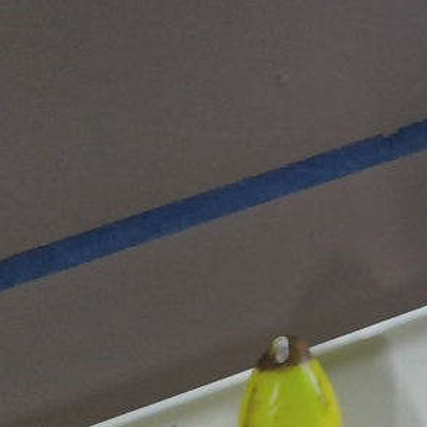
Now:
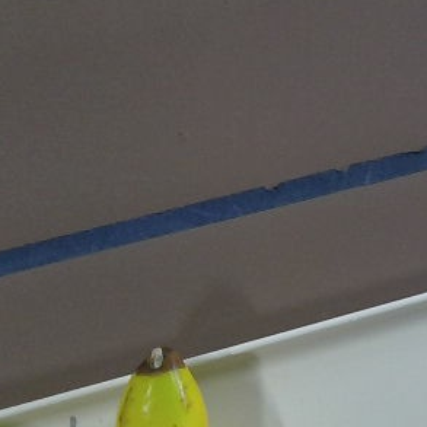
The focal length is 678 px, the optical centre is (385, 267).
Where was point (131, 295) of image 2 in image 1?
[232, 276]
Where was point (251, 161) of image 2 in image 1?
[362, 104]
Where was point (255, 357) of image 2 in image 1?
[385, 340]
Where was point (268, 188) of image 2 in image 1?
[385, 136]
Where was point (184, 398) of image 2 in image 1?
[320, 396]
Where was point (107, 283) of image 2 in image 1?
[202, 264]
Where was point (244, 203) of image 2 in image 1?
[357, 156]
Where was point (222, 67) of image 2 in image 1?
out of view
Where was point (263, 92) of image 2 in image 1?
[370, 19]
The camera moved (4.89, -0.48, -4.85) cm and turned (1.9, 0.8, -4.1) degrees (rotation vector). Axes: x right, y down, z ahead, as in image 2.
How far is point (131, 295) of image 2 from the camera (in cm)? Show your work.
Same point in image 1: (232, 276)
Lens distortion: small
Without the rotation = (232, 276) rotated by (-1.9, -0.8, 4.1) degrees = (221, 287)
Disparity in x = 221 − 131 = 90 px
Pixels from centre = 221 − 385 = -164 px
Depth = (focal length × move right − pixels from centre × move ahead) / disparity = (678 × 4.89 − (-164) × (-4.85)) / 90 = (3315.42 − 795.4) / 90 = 2520.02 / 90 = 28.0 cm
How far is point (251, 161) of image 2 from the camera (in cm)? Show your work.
Same point in image 1: (362, 104)
Lens distortion: small
Without the rotation = (362, 104) rotated by (-1.9, -0.8, 4.1) degrees = (364, 126)
Disparity in x = 364 − 251 = 113 px
Pixels from centre = 364 − 385 = -21 px
Depth = (focal length × move right − pixels from centre × move ahead) / disparity = (678 × 4.89 − (-21) × (-4.85)) / 113 = (3315.42 − 101.85) / 113 = 3213.57 / 113 = 28.4 cm
